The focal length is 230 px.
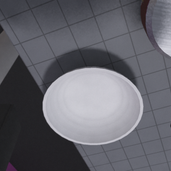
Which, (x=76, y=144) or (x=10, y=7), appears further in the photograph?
(x=76, y=144)

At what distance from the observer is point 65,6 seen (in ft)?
0.675

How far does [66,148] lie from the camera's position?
122.6 cm

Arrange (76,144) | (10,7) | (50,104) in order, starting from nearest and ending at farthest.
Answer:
(10,7)
(50,104)
(76,144)

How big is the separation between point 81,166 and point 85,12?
4.016ft

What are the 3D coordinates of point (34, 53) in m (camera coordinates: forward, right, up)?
(0.234, -0.052, 0.032)

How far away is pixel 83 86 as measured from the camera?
0.818 ft

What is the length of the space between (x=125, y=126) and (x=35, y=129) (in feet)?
3.170

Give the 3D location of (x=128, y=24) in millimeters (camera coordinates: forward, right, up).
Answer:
(212, 40, 57)

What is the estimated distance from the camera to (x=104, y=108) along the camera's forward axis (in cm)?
26.6

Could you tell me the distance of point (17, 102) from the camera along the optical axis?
1060 mm

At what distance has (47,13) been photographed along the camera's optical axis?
210 mm

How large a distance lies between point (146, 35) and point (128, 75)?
0.047 meters

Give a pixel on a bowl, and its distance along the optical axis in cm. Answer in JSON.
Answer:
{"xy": [92, 105], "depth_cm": 26.4}

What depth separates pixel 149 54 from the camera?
229 millimetres

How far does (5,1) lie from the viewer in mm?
206

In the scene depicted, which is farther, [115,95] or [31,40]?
[115,95]

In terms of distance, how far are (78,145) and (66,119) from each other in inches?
2.47
